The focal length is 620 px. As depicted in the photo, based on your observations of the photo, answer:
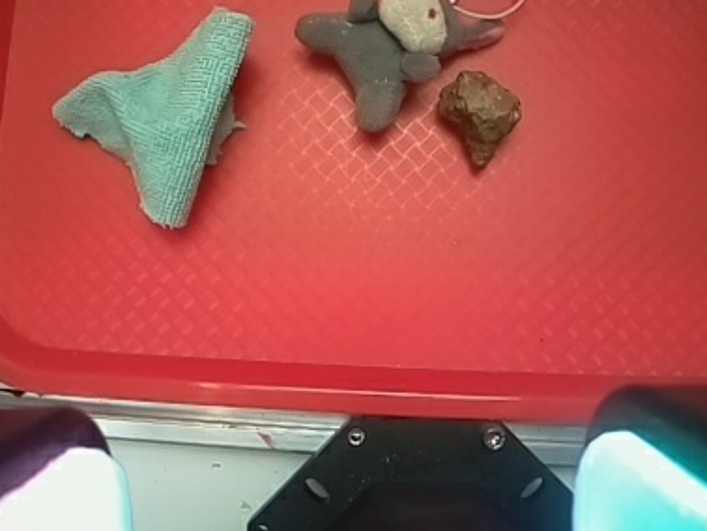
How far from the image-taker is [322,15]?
0.855 feet

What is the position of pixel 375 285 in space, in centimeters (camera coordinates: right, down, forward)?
(1.0, 0.9, 28.5)

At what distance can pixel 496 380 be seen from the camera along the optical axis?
28.1cm

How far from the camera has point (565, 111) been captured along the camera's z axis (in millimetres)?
288

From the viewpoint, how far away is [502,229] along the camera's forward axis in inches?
11.27

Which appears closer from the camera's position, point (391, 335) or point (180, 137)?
point (180, 137)

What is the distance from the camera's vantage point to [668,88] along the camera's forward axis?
28.9cm

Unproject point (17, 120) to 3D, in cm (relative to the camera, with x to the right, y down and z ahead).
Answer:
(-16.3, -7.0, 28.7)

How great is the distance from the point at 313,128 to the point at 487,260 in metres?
0.102

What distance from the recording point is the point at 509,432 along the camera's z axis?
0.276 m

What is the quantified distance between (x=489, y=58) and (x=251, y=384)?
0.187 meters

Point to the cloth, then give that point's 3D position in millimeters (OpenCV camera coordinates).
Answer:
(158, 107), at (-82, -66, 252)

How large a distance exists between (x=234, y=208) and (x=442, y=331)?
0.365 feet

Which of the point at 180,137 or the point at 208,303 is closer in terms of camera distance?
the point at 180,137

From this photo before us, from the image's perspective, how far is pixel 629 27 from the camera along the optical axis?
28.9cm

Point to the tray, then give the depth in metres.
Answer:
[700, 288], 0.286 metres

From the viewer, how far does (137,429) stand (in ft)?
0.941

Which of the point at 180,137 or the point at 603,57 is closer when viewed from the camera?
the point at 180,137

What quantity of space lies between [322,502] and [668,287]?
0.602ft
